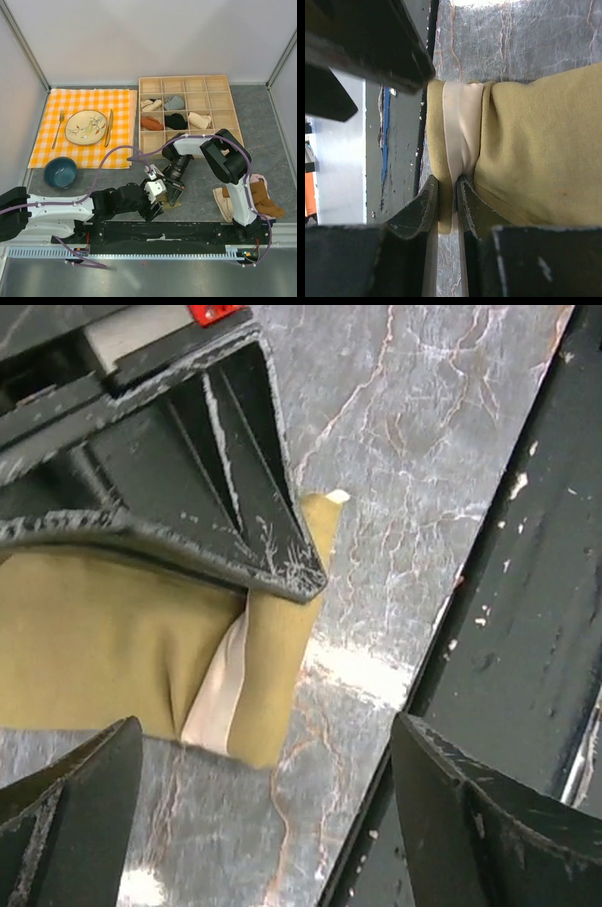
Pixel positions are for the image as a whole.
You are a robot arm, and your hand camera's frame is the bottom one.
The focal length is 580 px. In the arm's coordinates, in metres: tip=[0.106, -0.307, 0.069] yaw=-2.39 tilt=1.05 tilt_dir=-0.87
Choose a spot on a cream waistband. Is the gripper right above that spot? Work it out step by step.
Cream waistband: pixel (222, 685)
Going straight down, the gripper lands at: (258, 738)
Offset right in the picture ≈ -0.011 m
Offset up in the picture ≈ 0.017 m
Picture right, in the arm's axes = (cos(yaw), sin(yaw)) = (cos(-2.39), sin(-2.39)) = (-0.731, -0.683)
Picture up, in the arm's axes = (-sin(yaw), cos(yaw)) = (0.683, -0.731)
Move = offset right · picture right + offset up · picture up = -0.011 · (-0.731, -0.683) + 0.017 · (0.683, -0.731) = (0.020, -0.005) m
New position = tip + move = (0.106, -0.307) + (0.020, -0.005) = (0.126, -0.312) m
Length of the move = √(0.020² + (-0.005)²) = 0.021 m
Lined up (within 0.02 m)? 0.021 ≥ 0.02, so no
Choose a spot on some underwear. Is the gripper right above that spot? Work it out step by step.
Underwear: pixel (44, 637)
Going straight down, the gripper lands at: (258, 738)
Offset right in the picture ≈ -0.072 m
Offset up in the picture ≈ 0.034 m
Picture right, in the arm's axes = (cos(yaw), sin(yaw)) = (cos(-2.39), sin(-2.39)) = (-0.731, -0.683)
Picture up, in the arm's axes = (-sin(yaw), cos(yaw)) = (0.683, -0.731)
Move = offset right · picture right + offset up · picture up = -0.072 · (-0.731, -0.683) + 0.034 · (0.683, -0.731) = (0.076, 0.024) m
New position = tip + move = (0.106, -0.307) + (0.076, 0.024) = (0.182, -0.283) m
Length of the move = √(0.076² + 0.024²) = 0.080 m
Lined up (within 0.02 m)? 0.080 ≥ 0.02, so no
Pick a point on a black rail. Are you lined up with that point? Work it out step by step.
Black rail: pixel (589, 600)
Going straight down, the gripper lands at: (258, 738)
Offset right in the picture ≈ 0.133 m
Offset up in the picture ≈ 0.056 m
Picture right, in the arm's axes = (cos(yaw), sin(yaw)) = (cos(-2.39), sin(-2.39)) = (-0.731, -0.683)
Picture up, in the arm's axes = (-sin(yaw), cos(yaw)) = (0.683, -0.731)
Move = offset right · picture right + offset up · picture up = 0.133 · (-0.731, -0.683) + 0.056 · (0.683, -0.731) = (-0.059, -0.132) m
New position = tip + move = (0.106, -0.307) + (-0.059, -0.132) = (0.047, -0.439) m
Length of the move = √((-0.059)² + (-0.132)²) = 0.145 m
Lined up (within 0.02 m)? 0.145 ≥ 0.02, so no
